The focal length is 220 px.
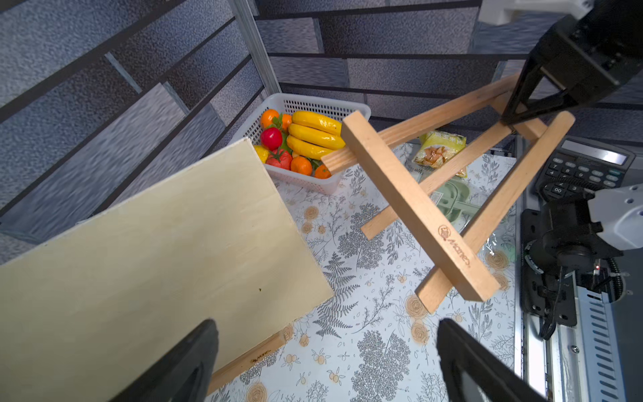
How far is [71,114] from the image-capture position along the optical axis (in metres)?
0.388

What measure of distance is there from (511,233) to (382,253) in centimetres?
26.2

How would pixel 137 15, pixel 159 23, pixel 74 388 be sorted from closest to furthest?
1. pixel 74 388
2. pixel 137 15
3. pixel 159 23

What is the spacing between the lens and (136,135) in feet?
1.566

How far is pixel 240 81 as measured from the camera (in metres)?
0.686

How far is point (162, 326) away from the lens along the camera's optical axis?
324 millimetres

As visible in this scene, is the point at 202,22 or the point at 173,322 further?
the point at 202,22

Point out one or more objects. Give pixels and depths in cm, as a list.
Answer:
- leaning board (156,260): 29.0 cm

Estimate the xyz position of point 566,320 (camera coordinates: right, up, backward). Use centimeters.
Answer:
(38.8, -18.2, -36.2)

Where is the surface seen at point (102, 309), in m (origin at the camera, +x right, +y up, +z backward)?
(-0.286, -0.132, -0.289)

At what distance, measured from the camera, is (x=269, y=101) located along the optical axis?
0.717 metres

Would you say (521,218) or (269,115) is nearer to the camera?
(521,218)

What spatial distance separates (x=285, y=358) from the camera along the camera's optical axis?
42.4cm

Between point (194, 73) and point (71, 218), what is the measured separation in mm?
383

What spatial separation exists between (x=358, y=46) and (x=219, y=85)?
38.6cm

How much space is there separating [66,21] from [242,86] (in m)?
0.376

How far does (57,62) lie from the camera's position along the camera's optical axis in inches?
14.26

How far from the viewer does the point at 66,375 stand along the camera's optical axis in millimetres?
303
